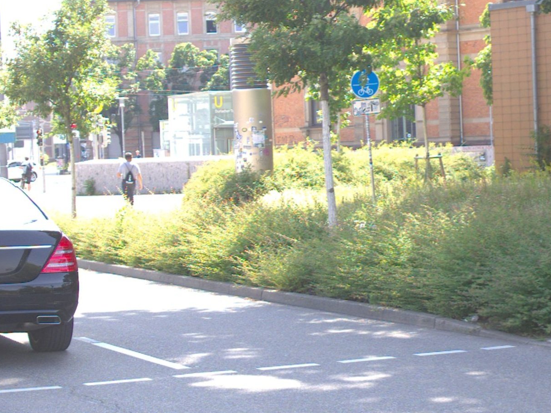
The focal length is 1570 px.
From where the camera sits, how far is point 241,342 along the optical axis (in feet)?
44.9

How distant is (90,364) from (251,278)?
668 centimetres

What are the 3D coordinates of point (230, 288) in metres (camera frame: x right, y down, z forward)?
(-0.56, 1.01, 19.32)

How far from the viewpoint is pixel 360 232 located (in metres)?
17.1

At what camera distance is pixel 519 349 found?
42.1 feet

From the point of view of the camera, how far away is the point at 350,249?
16.7m

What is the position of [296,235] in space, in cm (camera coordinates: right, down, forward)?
(26, 35, 1884)

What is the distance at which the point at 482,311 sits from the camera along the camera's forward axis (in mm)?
14329

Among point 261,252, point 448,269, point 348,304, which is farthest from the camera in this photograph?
point 261,252

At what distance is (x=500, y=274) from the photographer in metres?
14.3

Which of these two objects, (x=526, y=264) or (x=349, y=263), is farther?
(x=349, y=263)

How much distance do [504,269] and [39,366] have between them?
427cm

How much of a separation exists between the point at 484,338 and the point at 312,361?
202 cm

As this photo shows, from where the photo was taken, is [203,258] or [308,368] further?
[203,258]

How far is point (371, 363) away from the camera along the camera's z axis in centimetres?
1215

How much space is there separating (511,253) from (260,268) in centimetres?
510

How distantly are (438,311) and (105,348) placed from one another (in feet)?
11.0

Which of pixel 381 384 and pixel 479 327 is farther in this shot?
pixel 479 327

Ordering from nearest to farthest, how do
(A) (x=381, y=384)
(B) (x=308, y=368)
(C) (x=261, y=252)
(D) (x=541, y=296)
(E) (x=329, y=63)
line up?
(A) (x=381, y=384) < (B) (x=308, y=368) < (D) (x=541, y=296) < (E) (x=329, y=63) < (C) (x=261, y=252)

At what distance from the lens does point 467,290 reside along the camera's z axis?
14.3m

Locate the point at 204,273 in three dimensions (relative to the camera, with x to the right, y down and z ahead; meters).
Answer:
(-0.95, 0.90, 20.95)

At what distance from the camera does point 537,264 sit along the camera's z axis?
13.6m

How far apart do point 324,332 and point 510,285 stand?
6.13 feet
